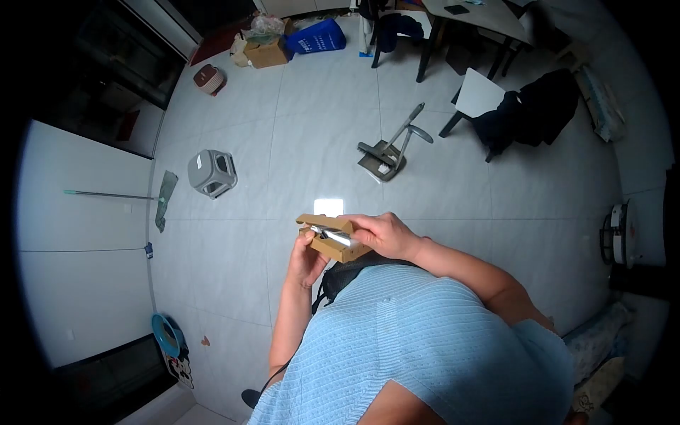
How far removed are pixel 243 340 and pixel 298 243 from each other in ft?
5.468

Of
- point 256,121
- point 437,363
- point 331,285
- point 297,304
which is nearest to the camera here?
point 437,363

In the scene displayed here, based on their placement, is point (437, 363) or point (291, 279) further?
point (291, 279)

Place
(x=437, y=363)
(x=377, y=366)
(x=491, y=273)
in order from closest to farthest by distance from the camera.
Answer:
(x=437, y=363)
(x=377, y=366)
(x=491, y=273)

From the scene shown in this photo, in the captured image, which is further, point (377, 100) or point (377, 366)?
point (377, 100)

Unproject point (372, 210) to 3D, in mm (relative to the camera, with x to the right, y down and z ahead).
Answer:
(148, -62, 1418)

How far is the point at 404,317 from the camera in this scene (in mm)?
254

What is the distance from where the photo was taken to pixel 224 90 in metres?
1.577

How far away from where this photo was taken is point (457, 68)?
1.411 m

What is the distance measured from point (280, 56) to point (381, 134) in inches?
49.31

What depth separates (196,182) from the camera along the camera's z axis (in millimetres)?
1280

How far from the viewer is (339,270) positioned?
1.537 feet

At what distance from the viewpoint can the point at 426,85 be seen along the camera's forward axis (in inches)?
55.63

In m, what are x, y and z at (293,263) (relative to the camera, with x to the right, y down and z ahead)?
(-0.104, 0.079, 0.380)

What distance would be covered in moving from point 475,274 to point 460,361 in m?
0.190

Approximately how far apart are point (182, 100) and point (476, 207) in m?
2.970

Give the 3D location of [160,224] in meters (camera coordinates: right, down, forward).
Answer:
(-1.936, 0.044, 1.590)

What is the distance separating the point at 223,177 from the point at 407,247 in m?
1.449

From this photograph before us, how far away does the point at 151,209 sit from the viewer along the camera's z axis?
1648 mm

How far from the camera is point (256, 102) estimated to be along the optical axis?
4.970 feet

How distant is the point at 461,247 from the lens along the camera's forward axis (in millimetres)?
1273

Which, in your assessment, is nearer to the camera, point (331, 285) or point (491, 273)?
point (491, 273)

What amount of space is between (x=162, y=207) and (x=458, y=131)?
2.784m
